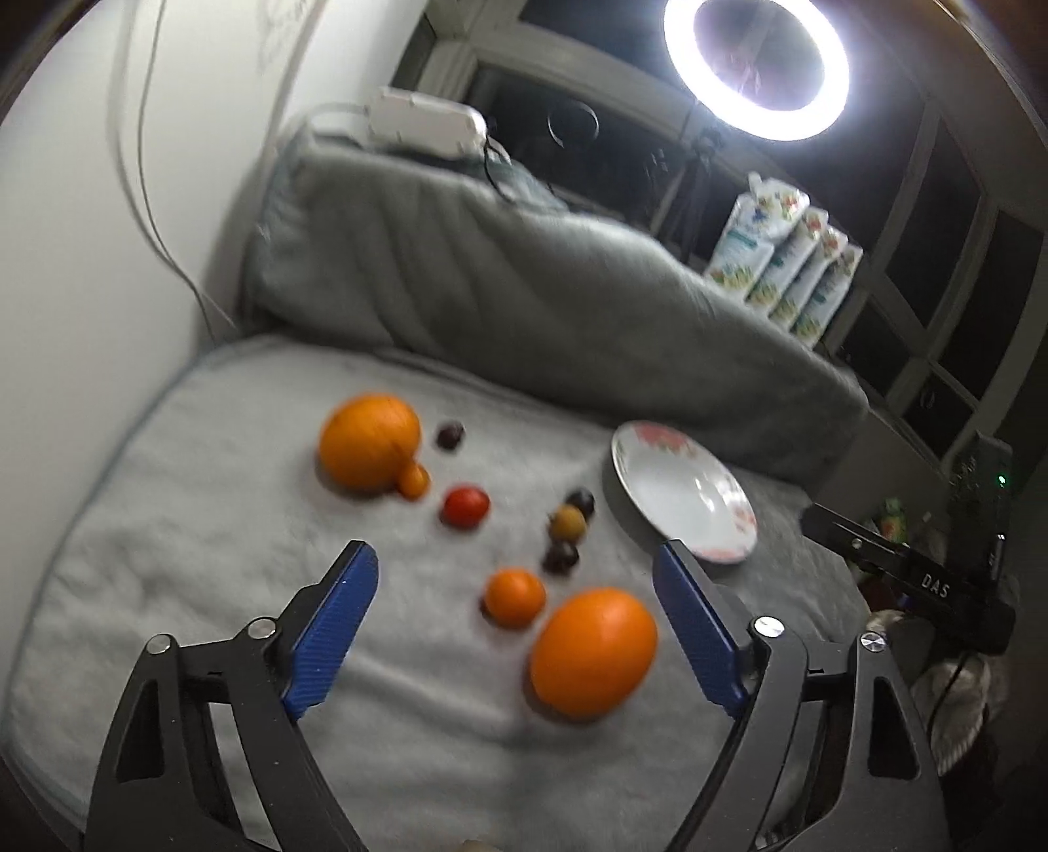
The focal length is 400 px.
(1) To grasp the red tomato, what opening width is needed? Round it.
Solution: 3 cm
(2) What's the camera's distance to the large orange at (595, 652)? Round it.
Solution: 17 cm
(3) farther from camera: the white flowered plate or the red tomato?
Solution: The white flowered plate
